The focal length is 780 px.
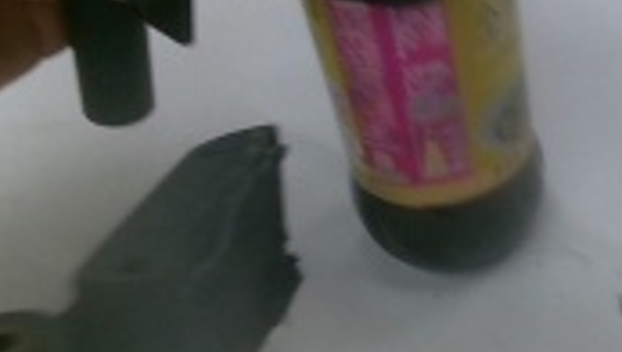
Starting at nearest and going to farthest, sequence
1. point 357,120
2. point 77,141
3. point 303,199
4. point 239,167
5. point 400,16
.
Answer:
point 239,167 → point 400,16 → point 357,120 → point 303,199 → point 77,141

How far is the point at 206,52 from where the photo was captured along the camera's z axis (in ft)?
1.35

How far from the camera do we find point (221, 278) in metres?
0.08

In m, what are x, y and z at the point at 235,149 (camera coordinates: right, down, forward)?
(-0.008, -0.003, 0.094)

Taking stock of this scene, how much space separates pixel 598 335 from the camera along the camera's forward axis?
0.22 m

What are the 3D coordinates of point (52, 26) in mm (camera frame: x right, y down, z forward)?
(-74, -45, 246)

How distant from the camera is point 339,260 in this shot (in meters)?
0.27

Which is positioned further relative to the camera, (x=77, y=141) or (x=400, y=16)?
(x=77, y=141)

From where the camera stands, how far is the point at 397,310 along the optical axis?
0.822 ft

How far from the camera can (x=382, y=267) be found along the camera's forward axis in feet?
0.87

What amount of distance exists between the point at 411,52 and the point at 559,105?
0.13 metres

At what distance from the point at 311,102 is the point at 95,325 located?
28.8 centimetres

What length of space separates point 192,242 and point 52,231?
26.7cm

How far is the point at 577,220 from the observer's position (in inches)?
10.13

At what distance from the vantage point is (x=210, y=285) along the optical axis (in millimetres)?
74

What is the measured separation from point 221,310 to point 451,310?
178 millimetres

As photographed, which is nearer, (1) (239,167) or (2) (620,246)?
(1) (239,167)

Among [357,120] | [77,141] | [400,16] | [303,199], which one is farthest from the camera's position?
[77,141]

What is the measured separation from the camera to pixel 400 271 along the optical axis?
0.26 metres

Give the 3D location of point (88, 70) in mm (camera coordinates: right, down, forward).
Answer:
(-67, -33, 256)

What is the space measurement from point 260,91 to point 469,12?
0.617 feet
